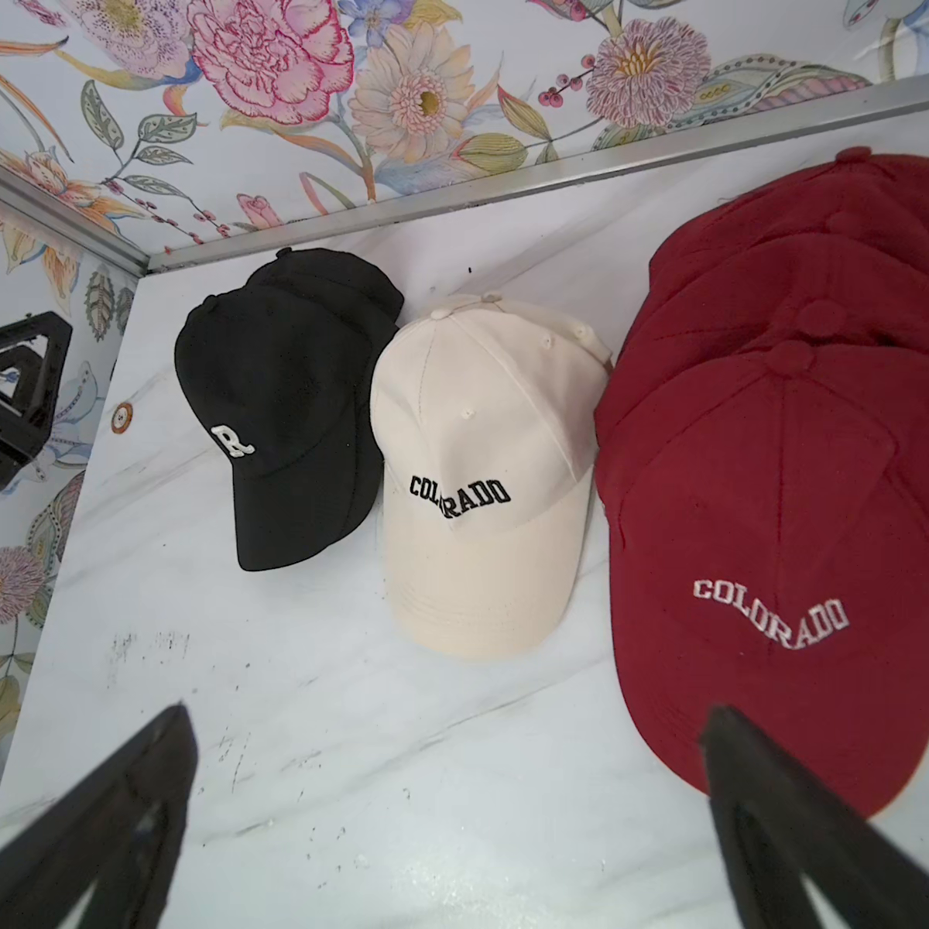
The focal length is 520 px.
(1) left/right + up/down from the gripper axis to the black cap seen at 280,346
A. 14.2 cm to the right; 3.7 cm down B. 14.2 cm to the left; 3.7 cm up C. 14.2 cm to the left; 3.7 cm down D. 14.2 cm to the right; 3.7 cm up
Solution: C
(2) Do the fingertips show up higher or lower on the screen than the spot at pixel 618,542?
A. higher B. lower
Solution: B
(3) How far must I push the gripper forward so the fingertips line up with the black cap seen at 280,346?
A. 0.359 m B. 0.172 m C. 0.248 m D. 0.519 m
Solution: A
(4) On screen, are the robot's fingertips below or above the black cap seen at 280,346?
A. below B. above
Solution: A
